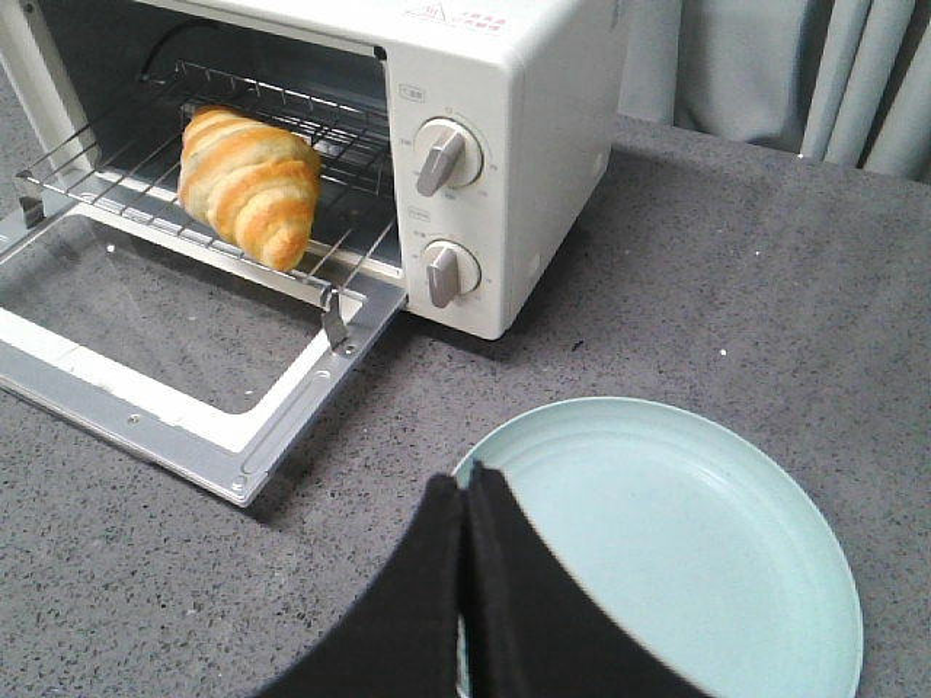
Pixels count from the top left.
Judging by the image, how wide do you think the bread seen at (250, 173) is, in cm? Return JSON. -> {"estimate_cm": 8.4}
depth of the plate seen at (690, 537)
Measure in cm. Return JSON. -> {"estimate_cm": 36.5}
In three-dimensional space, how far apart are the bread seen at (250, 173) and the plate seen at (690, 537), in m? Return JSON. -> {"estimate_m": 0.304}
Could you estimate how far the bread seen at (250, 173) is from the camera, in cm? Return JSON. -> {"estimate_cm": 39.7}
